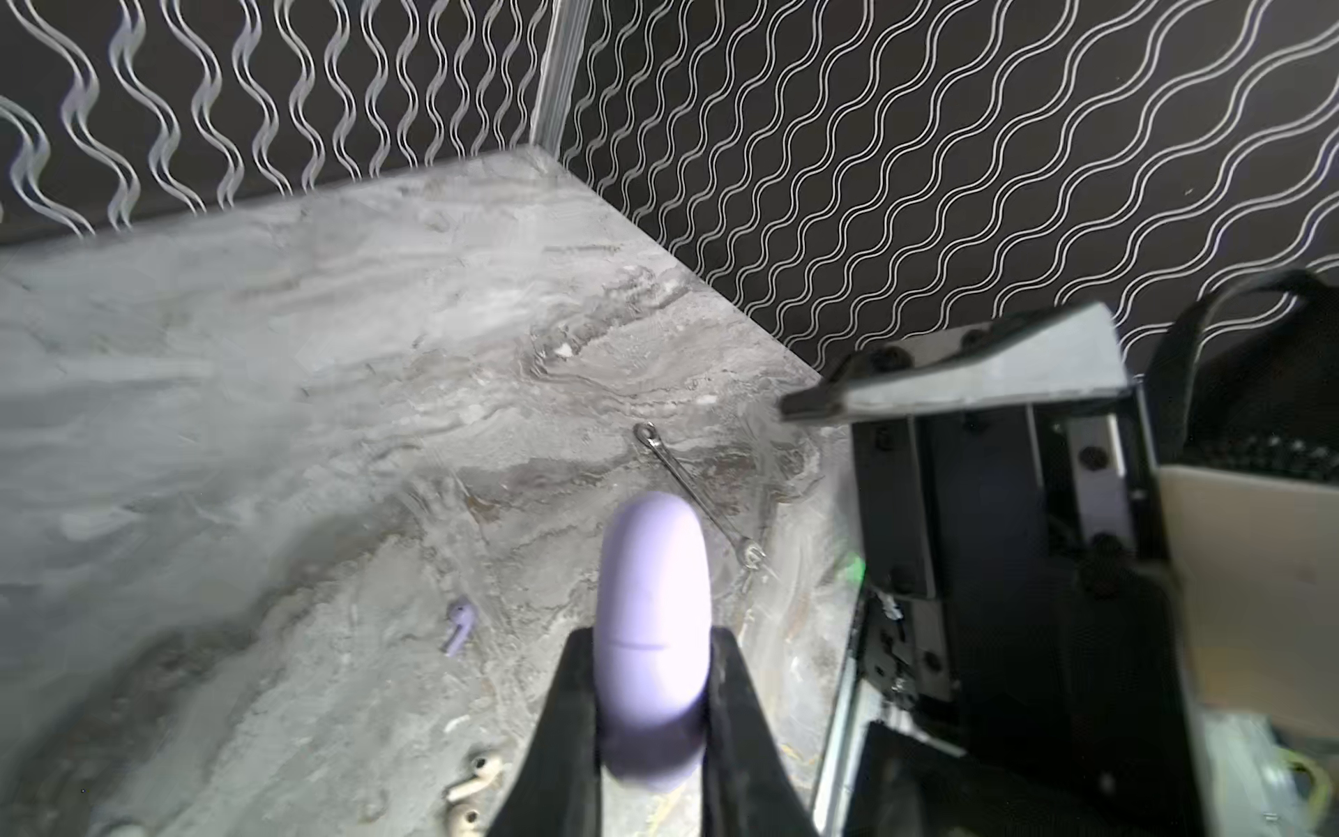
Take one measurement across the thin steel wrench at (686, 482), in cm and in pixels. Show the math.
Physical size ≈ 18.4 cm
Opposite edges: (635, 424), (760, 566)
Apparent size = sqrt((760 - 635)^2 + (566 - 424)^2) = 189 px
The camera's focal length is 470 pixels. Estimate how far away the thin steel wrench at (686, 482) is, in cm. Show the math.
Depth = focal length * physical size / apparent size = 470 * 18.4 / 189 = 45.8 cm
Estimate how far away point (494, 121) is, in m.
0.72
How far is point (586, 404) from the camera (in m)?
0.49
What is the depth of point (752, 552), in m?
0.47
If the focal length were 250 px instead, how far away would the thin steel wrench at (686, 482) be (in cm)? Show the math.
Depth = focal length * physical size / apparent size = 250 * 18.4 / 189 = 24.3 cm
